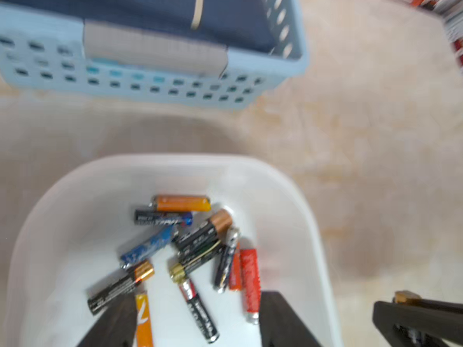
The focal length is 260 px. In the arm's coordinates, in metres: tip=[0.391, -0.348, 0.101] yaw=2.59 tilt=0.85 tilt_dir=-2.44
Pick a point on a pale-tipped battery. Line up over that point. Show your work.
Pale-tipped battery: pixel (142, 252)
Where the gripper would land: (149, 280)
Gap right in the picture ≈ -0.007 m
Gap up in the picture ≈ 0.018 m
Picture right, in the arm's axes = (cos(yaw), sin(yaw)) = (cos(2.59), sin(2.59)) = (-0.852, 0.524)
Picture up, in the arm's axes = (-sin(yaw), cos(yaw)) = (-0.524, -0.852)
Move = gap right × picture right + gap up × picture up = -0.007 × (-0.852, 0.524) + 0.018 × (-0.524, -0.852) = (-0.003, -0.019) m
New position = tip + move = (0.391, -0.348) + (-0.003, -0.019) = (0.388, -0.367) m
Length of the move = √((-0.003)² + (-0.019)²) = 0.019 m
Lined up to begin with (within 0.02 m)? 0.019 < 0.02, so yes
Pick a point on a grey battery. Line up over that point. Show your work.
Grey battery: pixel (233, 234)
Where the gripper would land: (149, 280)
Gap right in the picture ≈ 0.060 m
Gap up in the picture ≈ 0.030 m
Picture right, in the arm's axes = (cos(yaw), sin(yaw)) = (cos(2.59), sin(2.59)) = (-0.852, 0.524)
Picture up, in the arm's axes = (-sin(yaw), cos(yaw)) = (-0.524, -0.852)
Move = gap right × picture right + gap up × picture up = 0.060 × (-0.852, 0.524) + 0.030 × (-0.524, -0.852) = (-0.067, 0.006) m
New position = tip + move = (0.391, -0.348) + (-0.067, 0.006) = (0.324, -0.342) m
Length of the move = √((-0.067)² + 0.006²) = 0.067 m
Lined up to begin with (within 0.02 m)? 0.067 ≥ 0.02, so no
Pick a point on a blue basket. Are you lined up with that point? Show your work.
Blue basket: pixel (41, 54)
Where the gripper would land: (149, 280)
Gap right in the picture ≈ -0.079 m
Gap up in the picture ≈ 0.123 m
Picture right, in the arm's axes = (cos(yaw), sin(yaw)) = (cos(2.59), sin(2.59)) = (-0.852, 0.524)
Picture up, in the arm's axes = (-sin(yaw), cos(yaw)) = (-0.524, -0.852)
Move = gap right × picture right + gap up × picture up = -0.079 × (-0.852, 0.524) + 0.123 × (-0.524, -0.852) = (0.003, -0.146) m
New position = tip + move = (0.391, -0.348) + (0.003, -0.146) = (0.394, -0.494) m
Length of the move = √(0.003² + (-0.146)²) = 0.146 m
Lined up (within 0.02 m)? 0.146 ≥ 0.02, so no
